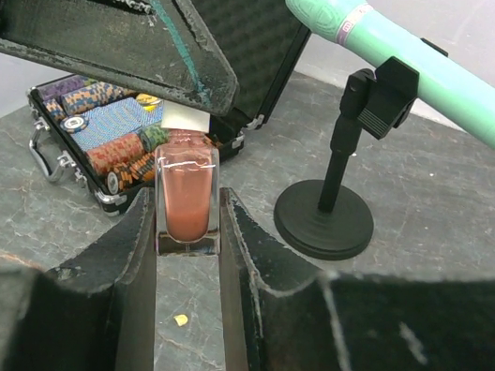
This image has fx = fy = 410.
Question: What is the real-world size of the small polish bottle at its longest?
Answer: 4.5 cm

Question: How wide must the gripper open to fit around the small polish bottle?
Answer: 1.9 cm

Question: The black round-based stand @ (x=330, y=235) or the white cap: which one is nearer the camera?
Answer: the white cap

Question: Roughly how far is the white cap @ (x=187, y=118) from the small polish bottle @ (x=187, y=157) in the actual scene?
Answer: 1.3 cm

